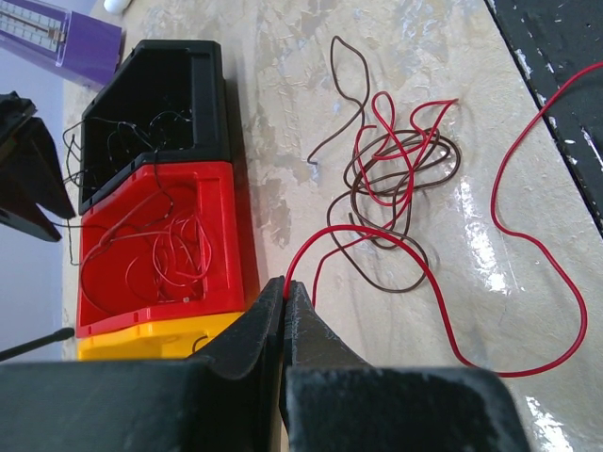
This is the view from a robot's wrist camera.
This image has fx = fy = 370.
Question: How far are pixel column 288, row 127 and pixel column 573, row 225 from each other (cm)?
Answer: 20.6 centimeters

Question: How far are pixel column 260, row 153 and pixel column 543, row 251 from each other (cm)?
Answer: 22.3 centimeters

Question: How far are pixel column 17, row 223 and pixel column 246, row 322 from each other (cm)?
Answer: 26.8 centimeters

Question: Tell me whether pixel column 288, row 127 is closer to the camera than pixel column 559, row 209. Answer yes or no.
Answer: no

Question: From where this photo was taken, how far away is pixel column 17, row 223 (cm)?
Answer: 27.3 centimeters

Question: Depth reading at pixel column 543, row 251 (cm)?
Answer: 17.3 centimeters

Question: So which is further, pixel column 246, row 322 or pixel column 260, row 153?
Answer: pixel column 260, row 153

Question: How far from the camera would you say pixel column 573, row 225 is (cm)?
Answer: 16.6 centimeters

